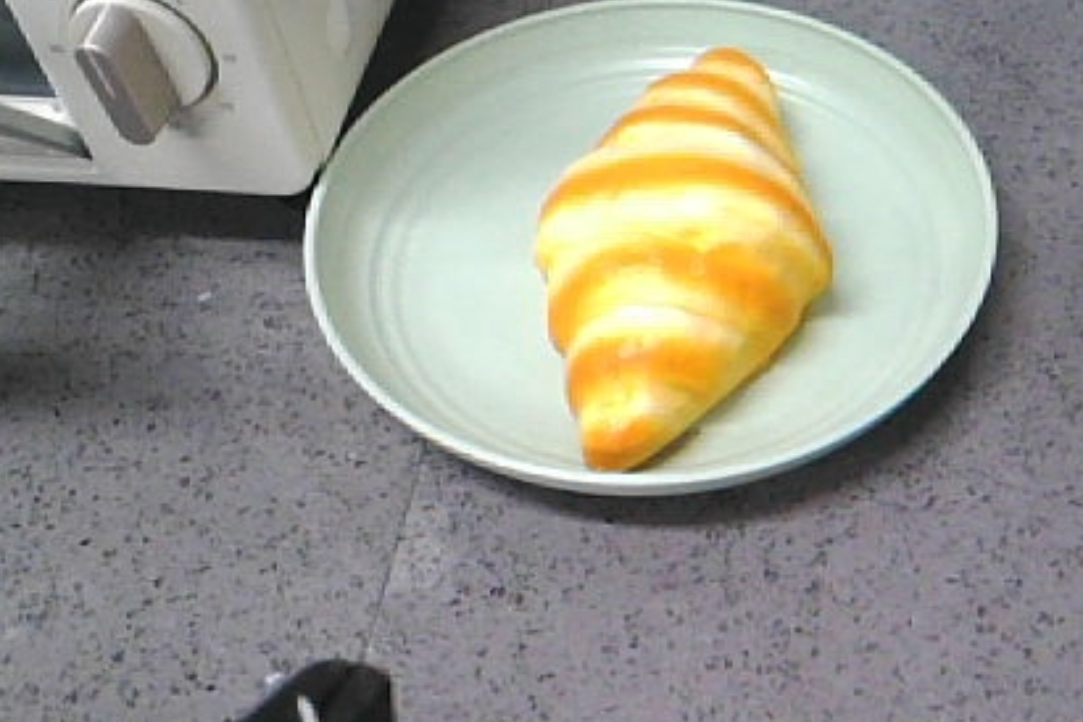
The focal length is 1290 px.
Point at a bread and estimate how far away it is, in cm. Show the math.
Location: (683, 251)
Endpoints: (548, 302), (812, 209)
Apparent span = √((812 - 548)² + (302 - 209)²) = 280 px
True span ≈ 7.5 cm
Distance = focal length × true span / apparent span = 1290 × 7.5 / 280 = 34.6 cm
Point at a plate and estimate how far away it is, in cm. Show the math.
Location: (425, 288)
Endpoints: (304, 246), (994, 246)
Apparent span = 994 - 304 = 690 px
True span ≈ 19.1 cm
Distance = focal length × true span / apparent span = 1290 × 19.1 / 690 = 35.7 cm
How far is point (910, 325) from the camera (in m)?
0.366
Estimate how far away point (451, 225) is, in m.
0.399
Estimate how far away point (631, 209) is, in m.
0.341
